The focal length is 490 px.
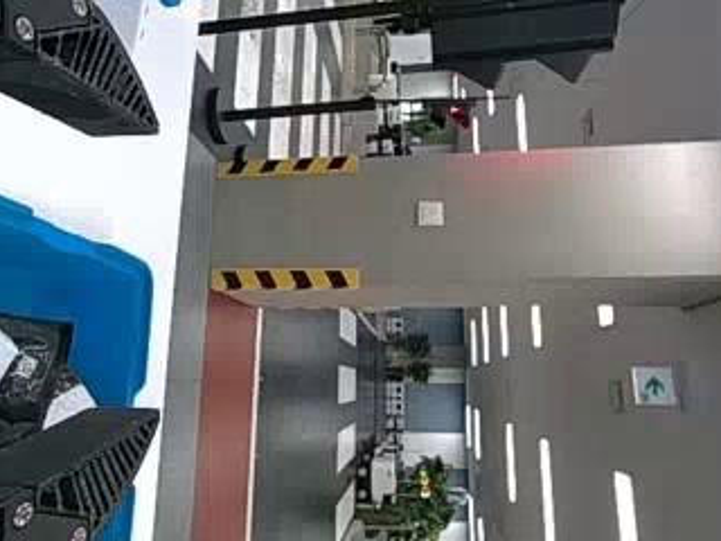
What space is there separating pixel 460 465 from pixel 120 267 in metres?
13.01

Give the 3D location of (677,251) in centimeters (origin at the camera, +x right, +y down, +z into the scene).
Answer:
(146.1, -8.9, 232.3)

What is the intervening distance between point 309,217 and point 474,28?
117.6 centimetres

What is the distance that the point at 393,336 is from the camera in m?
12.49

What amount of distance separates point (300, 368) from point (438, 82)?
27.376ft

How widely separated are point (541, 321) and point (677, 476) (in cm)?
325.0

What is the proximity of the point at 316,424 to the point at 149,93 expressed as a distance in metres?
5.23

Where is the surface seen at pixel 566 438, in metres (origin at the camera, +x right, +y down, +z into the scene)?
(2.249, 1.840, 5.458)

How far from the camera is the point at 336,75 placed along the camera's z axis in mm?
7049

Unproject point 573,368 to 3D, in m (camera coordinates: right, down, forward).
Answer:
(2.214, 1.024, 5.210)

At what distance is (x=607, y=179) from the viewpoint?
2.45 meters

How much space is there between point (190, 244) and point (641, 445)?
3.48 metres

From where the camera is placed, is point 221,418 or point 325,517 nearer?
point 221,418

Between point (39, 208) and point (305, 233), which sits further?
point (305, 233)

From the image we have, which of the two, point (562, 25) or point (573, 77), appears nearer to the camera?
point (562, 25)

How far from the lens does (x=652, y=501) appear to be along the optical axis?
11.560ft

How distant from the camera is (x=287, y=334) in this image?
14.106 ft

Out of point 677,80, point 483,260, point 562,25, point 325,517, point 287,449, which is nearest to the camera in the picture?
point 562,25

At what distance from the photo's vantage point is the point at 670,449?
3270mm

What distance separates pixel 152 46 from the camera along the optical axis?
0.62m

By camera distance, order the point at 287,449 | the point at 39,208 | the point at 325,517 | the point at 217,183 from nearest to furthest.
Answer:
the point at 39,208, the point at 217,183, the point at 287,449, the point at 325,517

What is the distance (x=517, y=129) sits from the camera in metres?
7.10

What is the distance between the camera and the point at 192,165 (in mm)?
2420
